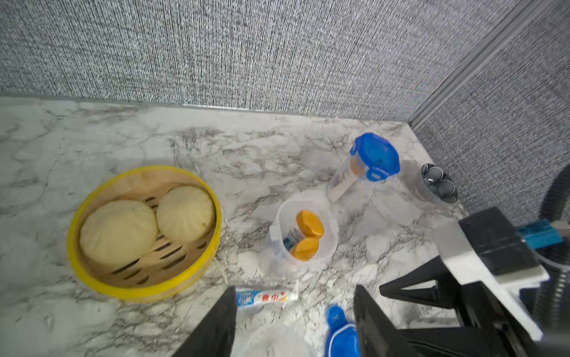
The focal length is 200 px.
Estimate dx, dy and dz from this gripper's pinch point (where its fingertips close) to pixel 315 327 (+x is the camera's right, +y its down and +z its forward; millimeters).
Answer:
(37, 160, 212)

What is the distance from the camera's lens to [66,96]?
347 millimetres

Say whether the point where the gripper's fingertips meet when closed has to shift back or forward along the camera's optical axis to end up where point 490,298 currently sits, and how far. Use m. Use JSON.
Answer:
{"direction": "forward", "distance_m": 0.063}

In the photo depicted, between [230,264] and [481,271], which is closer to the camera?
[481,271]

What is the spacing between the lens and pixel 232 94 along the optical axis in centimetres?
47.7

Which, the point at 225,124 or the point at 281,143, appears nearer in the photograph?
the point at 225,124

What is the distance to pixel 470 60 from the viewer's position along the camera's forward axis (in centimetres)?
58.8

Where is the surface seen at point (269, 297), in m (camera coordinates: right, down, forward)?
(-0.034, 0.166, 0.306)

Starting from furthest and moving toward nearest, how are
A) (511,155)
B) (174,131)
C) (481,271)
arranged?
(511,155), (174,131), (481,271)

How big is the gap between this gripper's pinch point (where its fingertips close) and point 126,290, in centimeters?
21.6

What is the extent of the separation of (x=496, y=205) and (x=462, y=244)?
2.254 feet

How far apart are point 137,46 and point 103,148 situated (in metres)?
0.187

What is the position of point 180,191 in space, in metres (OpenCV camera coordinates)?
(-0.151, 0.013, 0.270)

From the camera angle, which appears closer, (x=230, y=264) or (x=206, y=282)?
(x=206, y=282)

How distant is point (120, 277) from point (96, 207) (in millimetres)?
84

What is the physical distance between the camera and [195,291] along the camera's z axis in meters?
0.278

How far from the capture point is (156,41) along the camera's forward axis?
365mm

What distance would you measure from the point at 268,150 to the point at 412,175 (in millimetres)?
434

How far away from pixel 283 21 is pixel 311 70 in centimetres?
12.4

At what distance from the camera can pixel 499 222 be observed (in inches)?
4.67

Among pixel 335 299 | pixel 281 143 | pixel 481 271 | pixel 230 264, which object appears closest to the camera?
pixel 481 271

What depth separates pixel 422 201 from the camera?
21.46 inches

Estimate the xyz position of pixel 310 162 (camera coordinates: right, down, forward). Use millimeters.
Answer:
(47, -41, 470)

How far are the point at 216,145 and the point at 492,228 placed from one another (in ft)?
1.333

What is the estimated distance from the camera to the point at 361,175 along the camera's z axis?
350 millimetres

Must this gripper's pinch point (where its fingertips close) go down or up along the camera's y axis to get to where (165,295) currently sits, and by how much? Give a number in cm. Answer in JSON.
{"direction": "down", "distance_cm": 8.3}

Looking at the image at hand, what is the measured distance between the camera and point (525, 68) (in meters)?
0.515
